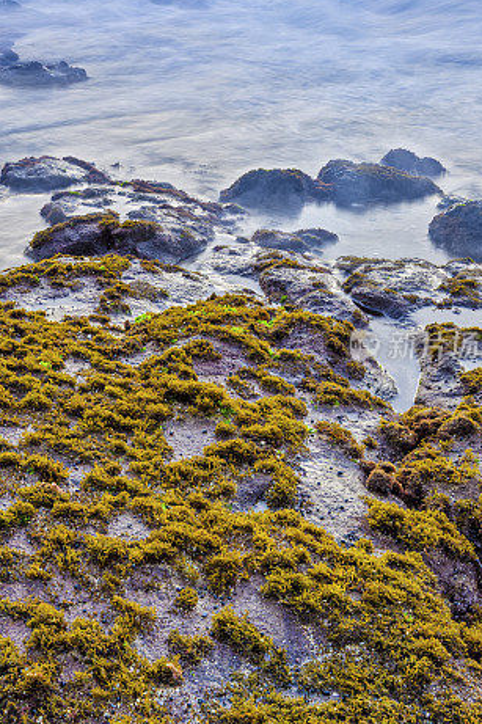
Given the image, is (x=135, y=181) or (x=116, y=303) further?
(x=135, y=181)

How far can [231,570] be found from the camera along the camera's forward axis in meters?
5.79

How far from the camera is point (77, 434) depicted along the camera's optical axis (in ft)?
23.2

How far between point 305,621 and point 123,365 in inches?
166

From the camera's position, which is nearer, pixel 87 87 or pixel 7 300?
pixel 7 300

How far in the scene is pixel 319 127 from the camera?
24.6 meters

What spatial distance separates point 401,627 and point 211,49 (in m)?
35.0

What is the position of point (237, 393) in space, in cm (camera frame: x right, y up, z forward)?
(-6, -40, 828)

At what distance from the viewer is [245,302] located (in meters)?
10.9

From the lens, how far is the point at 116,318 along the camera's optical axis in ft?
32.8

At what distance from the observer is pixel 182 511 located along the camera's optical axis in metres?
6.30

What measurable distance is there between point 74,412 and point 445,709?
4.72m

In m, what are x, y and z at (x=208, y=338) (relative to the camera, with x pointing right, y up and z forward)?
(-0.50, 0.36, 9.32)

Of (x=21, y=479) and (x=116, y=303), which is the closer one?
(x=21, y=479)

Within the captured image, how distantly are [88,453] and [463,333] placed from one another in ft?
22.6

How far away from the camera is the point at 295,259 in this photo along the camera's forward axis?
1348 cm

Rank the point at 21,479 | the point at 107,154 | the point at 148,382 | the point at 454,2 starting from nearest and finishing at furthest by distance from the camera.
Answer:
the point at 21,479 < the point at 148,382 < the point at 107,154 < the point at 454,2

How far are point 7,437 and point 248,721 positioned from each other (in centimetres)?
389

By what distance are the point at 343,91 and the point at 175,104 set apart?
7817mm

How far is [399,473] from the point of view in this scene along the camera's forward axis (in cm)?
742

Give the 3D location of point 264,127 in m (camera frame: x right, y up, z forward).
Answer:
(0.87, 9.07, 24.30)

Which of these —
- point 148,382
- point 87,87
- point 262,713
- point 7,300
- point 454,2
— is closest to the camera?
point 262,713

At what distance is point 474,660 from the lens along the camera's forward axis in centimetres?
551
